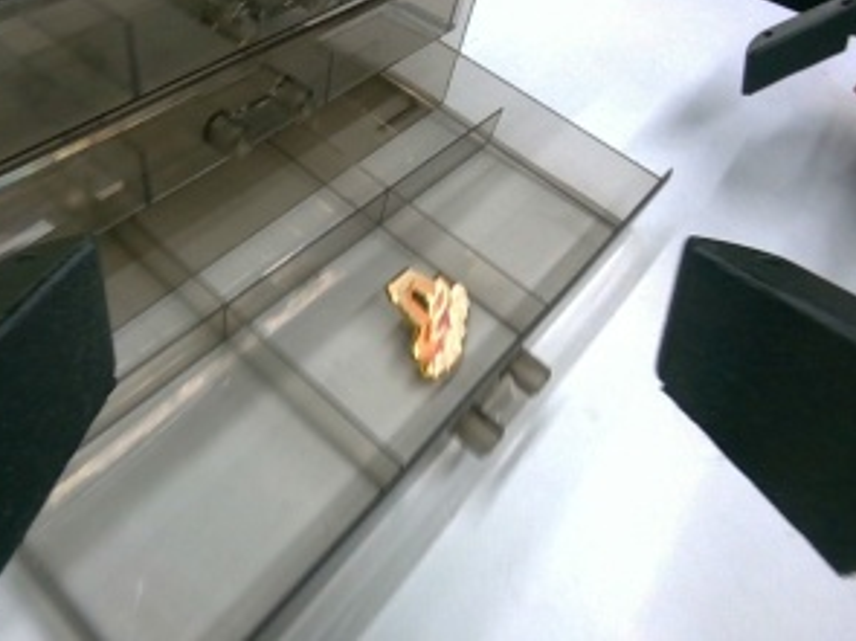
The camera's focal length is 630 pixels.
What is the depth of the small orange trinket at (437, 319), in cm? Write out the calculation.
True span: about 3.0 cm
Endpoints: (418, 271), (454, 360)
Span in pixels = sqrt((454 - 418)^2 + (360 - 271)^2) = 96 px
Depth = focal length * true span / span in pixels = 630 * 3.0 / 96 = 19.7 cm
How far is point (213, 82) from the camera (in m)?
0.158
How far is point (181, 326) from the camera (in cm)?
19.2
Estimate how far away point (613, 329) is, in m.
0.214
